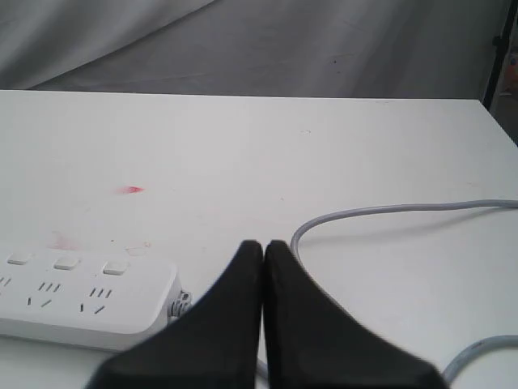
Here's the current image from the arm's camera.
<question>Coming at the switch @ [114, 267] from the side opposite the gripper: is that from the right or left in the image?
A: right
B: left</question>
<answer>B</answer>
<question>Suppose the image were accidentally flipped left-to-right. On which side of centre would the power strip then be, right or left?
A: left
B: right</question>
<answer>B</answer>
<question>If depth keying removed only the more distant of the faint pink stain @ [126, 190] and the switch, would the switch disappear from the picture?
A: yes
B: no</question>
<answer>B</answer>
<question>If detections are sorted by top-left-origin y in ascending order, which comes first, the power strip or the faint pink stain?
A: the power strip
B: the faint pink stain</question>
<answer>B</answer>
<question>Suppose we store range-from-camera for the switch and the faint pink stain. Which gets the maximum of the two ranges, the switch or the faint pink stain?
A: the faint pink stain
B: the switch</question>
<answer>A</answer>
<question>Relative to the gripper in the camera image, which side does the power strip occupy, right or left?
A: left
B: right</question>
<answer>A</answer>
